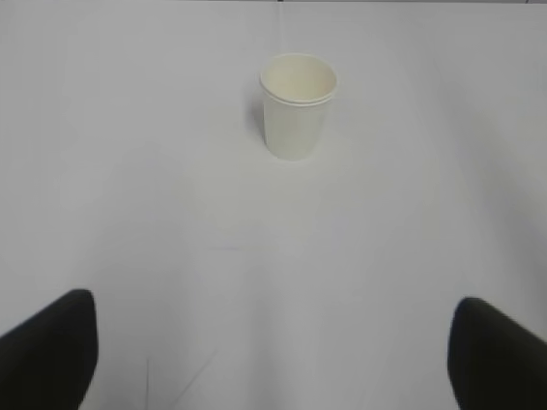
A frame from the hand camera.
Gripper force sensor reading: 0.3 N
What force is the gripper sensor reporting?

The gripper force sensor is reporting 0.3 N.

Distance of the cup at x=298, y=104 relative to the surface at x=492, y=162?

~22.0 cm.

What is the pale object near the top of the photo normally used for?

It looks like a cup, which is normally used for holding drinks.

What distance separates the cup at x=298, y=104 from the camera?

~40.0 cm.

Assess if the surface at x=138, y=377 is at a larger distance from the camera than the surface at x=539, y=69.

No.

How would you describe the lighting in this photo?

Soft and fairly even, with faint shadows

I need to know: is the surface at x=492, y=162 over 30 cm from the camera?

Yes.

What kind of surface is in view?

It is a plain, smooth, light-coloured surface with a few faint marks on it.

